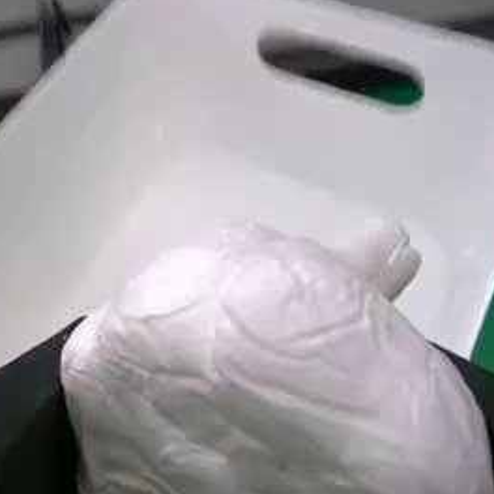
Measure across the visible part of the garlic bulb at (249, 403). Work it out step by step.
True size ~ 5.0 cm
Edges: (69, 408), (473, 397)
Apparent size = sqrt((473 - 69)**2 + (408 - 397)**2) = 404 px
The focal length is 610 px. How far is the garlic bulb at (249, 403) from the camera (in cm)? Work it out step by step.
Depth = focal length * true size / apparent size = 610 * 5.0 / 404 = 7.5 cm
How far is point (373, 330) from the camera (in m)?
0.075
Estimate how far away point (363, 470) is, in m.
0.067
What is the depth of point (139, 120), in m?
0.233
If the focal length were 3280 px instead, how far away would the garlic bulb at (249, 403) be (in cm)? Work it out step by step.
Depth = focal length * true size / apparent size = 3280 * 5.0 / 404 = 40.6 cm
